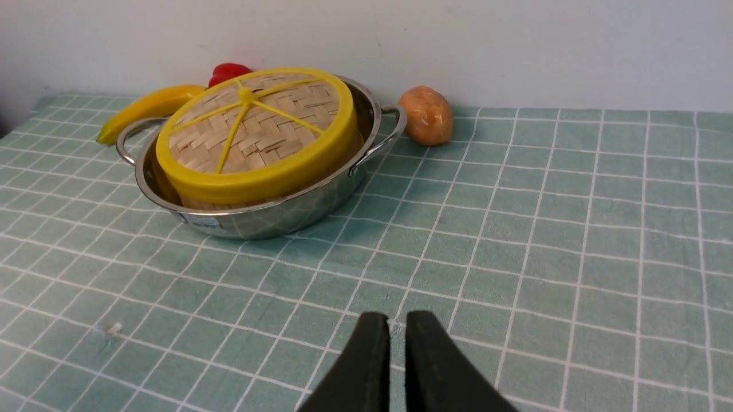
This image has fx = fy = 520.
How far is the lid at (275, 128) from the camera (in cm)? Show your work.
Actual span ≈ 20.9 cm
Endpoints: (164, 170), (352, 101)
Span in the image = √((352 − 164)² + (170 − 101)²) = 200 px
Distance from the camera = focal length × actual span ÷ span in the image = 520 × 20.9 ÷ 200 = 54.3 cm
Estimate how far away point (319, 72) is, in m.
0.628
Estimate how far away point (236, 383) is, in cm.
43.0
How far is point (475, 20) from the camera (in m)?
0.593
